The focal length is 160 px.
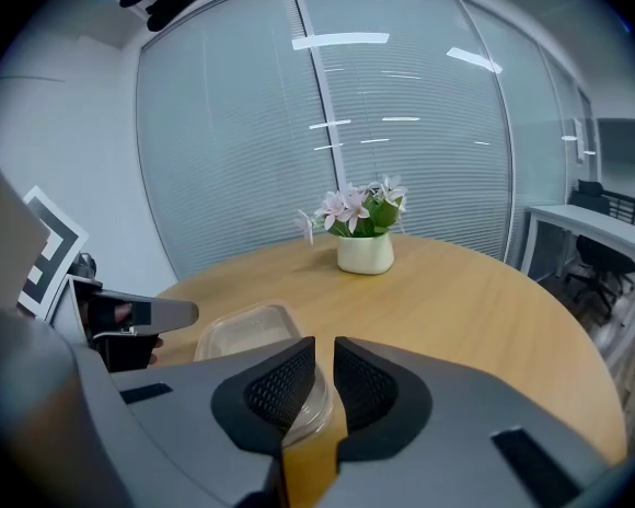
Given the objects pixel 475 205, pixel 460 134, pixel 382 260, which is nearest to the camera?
pixel 382 260

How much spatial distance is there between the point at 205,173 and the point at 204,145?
0.413 ft

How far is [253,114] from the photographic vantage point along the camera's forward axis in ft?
1.740

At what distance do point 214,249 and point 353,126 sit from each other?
824 mm

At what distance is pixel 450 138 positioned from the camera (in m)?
0.512

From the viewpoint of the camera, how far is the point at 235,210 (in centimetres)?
68.2

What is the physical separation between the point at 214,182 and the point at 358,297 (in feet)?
2.444

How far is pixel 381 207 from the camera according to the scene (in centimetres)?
27.6

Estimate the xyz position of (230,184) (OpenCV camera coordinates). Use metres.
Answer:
(-0.373, -0.296, 0.639)

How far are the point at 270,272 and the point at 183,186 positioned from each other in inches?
25.71

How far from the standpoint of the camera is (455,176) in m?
0.574

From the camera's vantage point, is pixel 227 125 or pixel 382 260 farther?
pixel 227 125

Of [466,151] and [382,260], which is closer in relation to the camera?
[382,260]

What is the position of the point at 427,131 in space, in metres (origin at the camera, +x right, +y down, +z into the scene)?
(0.451, -0.515, 0.518)

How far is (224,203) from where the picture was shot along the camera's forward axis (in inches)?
26.36

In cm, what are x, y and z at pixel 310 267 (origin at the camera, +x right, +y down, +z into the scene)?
(-1.8, 3.5, 41.9)

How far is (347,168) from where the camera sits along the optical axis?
61.2 cm

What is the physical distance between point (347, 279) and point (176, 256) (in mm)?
946

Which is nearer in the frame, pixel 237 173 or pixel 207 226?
pixel 237 173

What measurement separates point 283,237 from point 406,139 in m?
0.669

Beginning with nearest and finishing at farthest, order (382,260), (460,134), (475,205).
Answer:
1. (382,260)
2. (460,134)
3. (475,205)

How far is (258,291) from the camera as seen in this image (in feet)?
1.163

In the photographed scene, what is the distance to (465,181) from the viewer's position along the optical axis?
574 millimetres
